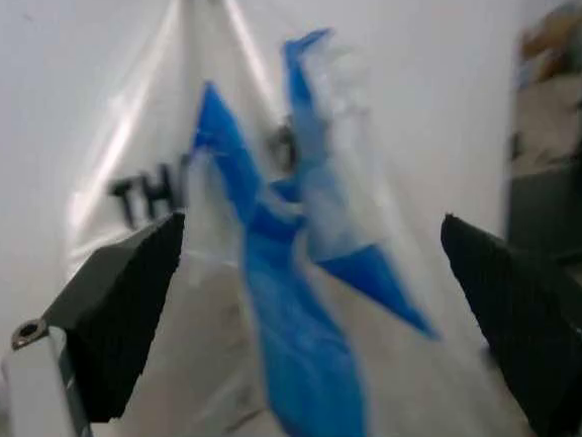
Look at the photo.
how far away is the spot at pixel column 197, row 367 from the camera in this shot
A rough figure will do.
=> 0.32 metres
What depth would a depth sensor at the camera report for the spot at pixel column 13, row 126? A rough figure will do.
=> 0.23 metres
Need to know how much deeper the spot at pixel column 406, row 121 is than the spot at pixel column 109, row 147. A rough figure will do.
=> 0.16 metres
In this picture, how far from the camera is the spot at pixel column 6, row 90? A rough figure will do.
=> 0.23 metres
